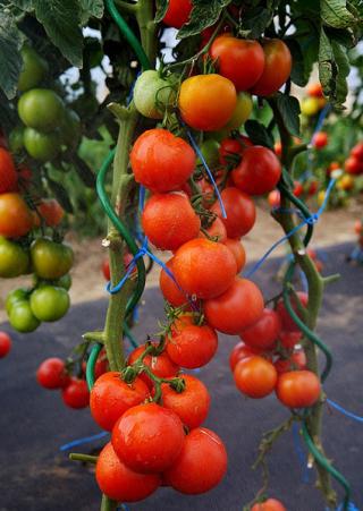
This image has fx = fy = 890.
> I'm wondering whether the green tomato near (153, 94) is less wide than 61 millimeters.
yep
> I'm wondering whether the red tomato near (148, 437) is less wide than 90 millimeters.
yep
